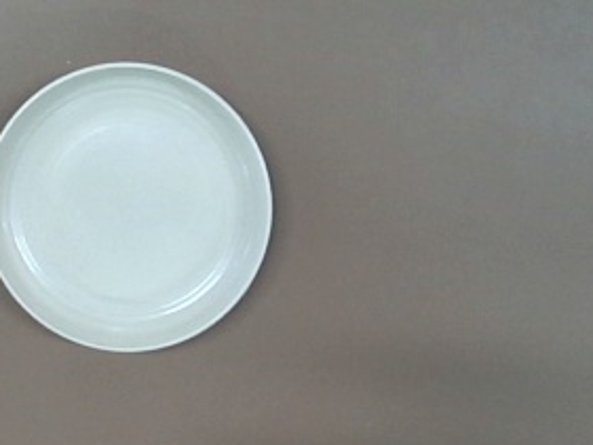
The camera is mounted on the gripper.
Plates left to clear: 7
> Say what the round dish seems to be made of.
Glazed ceramic, it seems
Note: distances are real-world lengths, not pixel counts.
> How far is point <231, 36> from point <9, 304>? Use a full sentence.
In the real scene, point <231, 36> and point <9, 304> are separated by 24.6 centimetres, point to point.
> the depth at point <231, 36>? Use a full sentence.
The range from the camera to point <231, 36> is 57.1 centimetres.
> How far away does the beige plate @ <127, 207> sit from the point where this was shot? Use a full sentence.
From the lens, the beige plate @ <127, 207> is about 57.1 centimetres away.
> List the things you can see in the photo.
A round, pale plate sits on a plain brownish-grey surface.
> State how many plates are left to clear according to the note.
7 plates
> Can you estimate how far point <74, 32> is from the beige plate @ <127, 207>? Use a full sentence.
The estimated distance from point <74, 32> to the beige plate @ <127, 207> is 12.4 centimetres.
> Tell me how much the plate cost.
Can't tell its price from a photo
